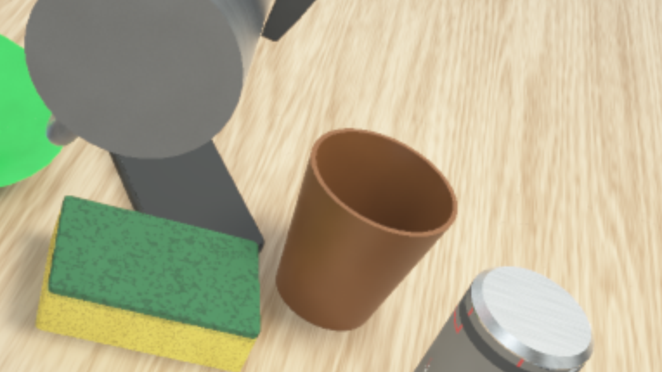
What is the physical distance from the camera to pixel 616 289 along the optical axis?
810 millimetres

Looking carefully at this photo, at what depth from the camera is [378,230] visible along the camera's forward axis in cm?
59.9

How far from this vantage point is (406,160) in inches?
26.41

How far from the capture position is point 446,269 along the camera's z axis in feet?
2.465

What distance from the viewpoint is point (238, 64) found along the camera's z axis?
342 millimetres
